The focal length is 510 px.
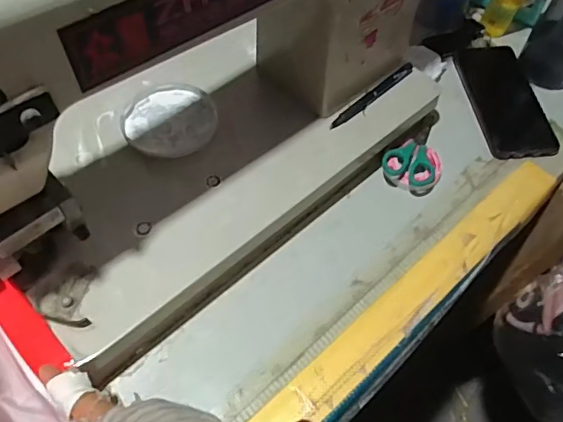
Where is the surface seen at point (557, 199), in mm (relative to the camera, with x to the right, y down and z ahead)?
(314, -13, 573)

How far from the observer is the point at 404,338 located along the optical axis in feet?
1.491

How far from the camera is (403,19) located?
0.495 metres

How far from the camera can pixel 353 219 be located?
515 mm

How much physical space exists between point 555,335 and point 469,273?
0.152 metres

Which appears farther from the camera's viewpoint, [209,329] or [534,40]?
[534,40]

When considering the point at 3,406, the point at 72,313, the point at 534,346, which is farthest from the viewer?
the point at 534,346

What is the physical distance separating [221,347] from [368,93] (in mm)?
292

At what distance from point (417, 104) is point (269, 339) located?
0.930 feet

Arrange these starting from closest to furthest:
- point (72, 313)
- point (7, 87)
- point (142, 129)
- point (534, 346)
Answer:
point (7, 87) → point (72, 313) → point (142, 129) → point (534, 346)

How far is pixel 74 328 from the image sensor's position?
0.399 m

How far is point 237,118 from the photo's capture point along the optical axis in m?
0.512

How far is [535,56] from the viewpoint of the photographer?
62.4 centimetres

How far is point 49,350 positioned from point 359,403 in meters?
0.250

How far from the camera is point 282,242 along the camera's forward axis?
503 millimetres

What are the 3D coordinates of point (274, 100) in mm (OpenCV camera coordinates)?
(-7, -115, 532)

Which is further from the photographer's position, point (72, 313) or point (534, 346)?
point (534, 346)

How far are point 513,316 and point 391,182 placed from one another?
0.247 m

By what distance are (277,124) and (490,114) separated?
1.342 feet

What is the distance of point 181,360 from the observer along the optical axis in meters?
0.444

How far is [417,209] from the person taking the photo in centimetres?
52.7

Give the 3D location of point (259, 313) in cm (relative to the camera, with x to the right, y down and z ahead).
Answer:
(-1.9, 9.1, 46.2)

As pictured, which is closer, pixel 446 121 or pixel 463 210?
pixel 463 210
